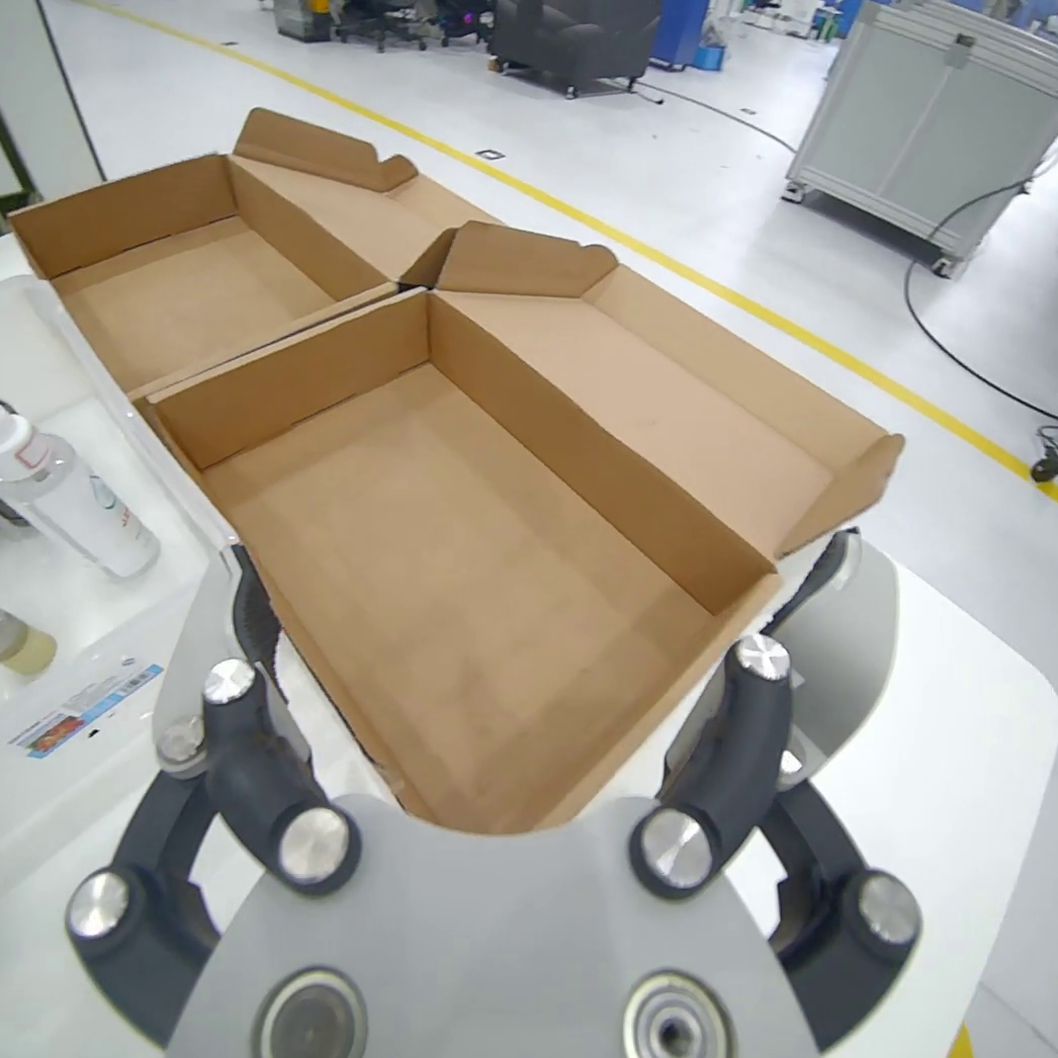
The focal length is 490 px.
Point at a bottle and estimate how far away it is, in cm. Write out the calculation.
Location: (50, 487)
Edge pixels: (16, 510), (76, 453)
Size in the image = √((76 − 16)² + (510 − 453)²) = 83 px
Real size ≈ 4.0 cm
Depth = focal length × real size ÷ size in the image = 490 × 4.0 ÷ 83 = 23.6 cm
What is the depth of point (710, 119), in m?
3.25
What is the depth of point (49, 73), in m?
1.27
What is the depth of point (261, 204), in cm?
48.2
